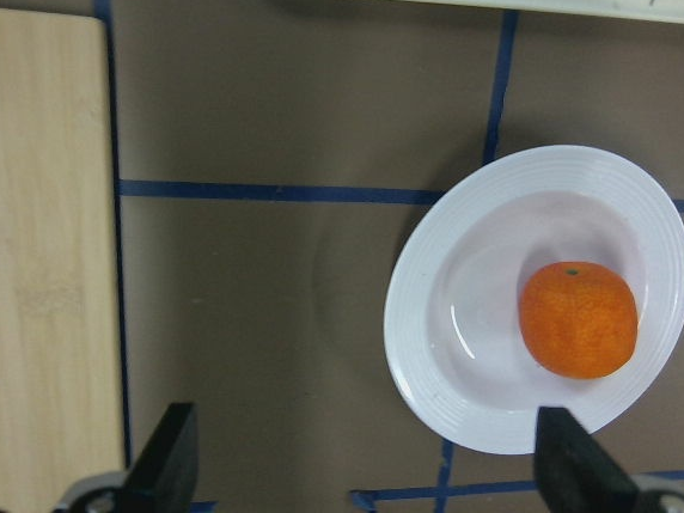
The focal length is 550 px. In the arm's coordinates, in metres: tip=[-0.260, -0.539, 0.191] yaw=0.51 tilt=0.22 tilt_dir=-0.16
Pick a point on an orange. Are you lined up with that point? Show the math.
Orange: pixel (579, 321)
Going straight down, the gripper lands at: (282, 240)
Offset right in the image ≈ 0.172 m
Offset up in the image ≈ -0.046 m
Image right, in the arm's axes = (cos(yaw), sin(yaw)) = (cos(0.51), sin(0.51)) = (0.873, 0.488)
Image up, in the arm's axes = (-sin(yaw), cos(yaw)) = (-0.488, 0.873)
Move = offset right × image right + offset up × image up = 0.172 × (0.873, 0.488) + (-0.046) × (-0.488, 0.873) = (0.173, 0.044) m
New position = tip + move = (-0.260, -0.539) + (0.173, 0.044) = (-0.087, -0.495) m
Distance to move = √(0.173² + 0.044²) = 0.179 m
Lined up (within 0.02 m)? 0.179 ≥ 0.02, so no
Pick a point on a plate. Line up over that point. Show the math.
Plate: pixel (547, 205)
Going straight down, the gripper lands at: (282, 240)
Offset right in the image ≈ 0.171 m
Offset up in the image ≈ 0.018 m
Image right, in the arm's axes = (cos(yaw), sin(yaw)) = (cos(0.51), sin(0.51)) = (0.873, 0.488)
Image up, in the arm's axes = (-sin(yaw), cos(yaw)) = (-0.488, 0.873)
Move = offset right × image right + offset up × image up = 0.171 × (0.873, 0.488) + 0.018 × (-0.488, 0.873) = (0.140, 0.099) m
New position = tip + move = (-0.260, -0.539) + (0.140, 0.099) = (-0.120, -0.440) m
Distance to move = √(0.140² + 0.099²) = 0.171 m
Lined up to begin with (within 0.02 m)? 0.171 ≥ 0.02, so no
